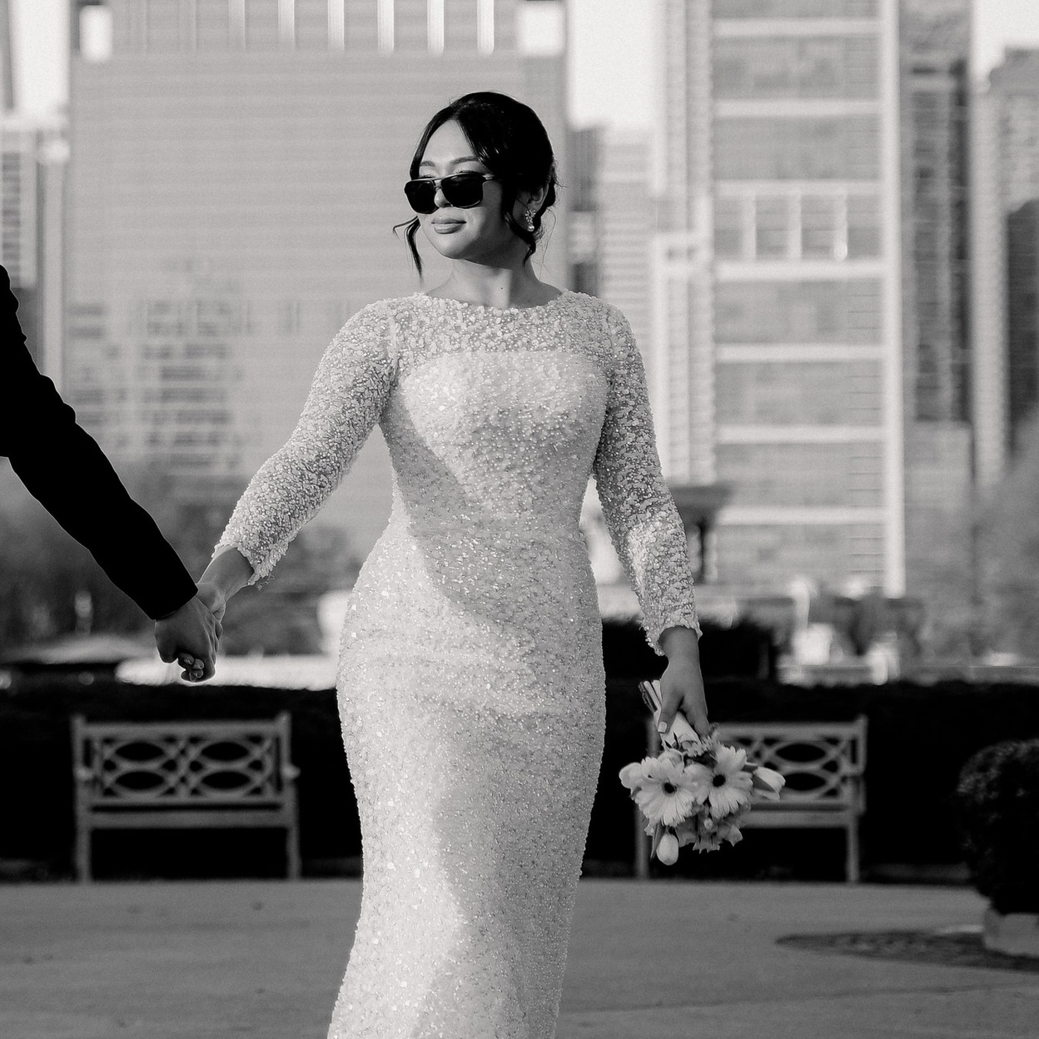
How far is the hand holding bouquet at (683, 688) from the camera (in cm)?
932.0
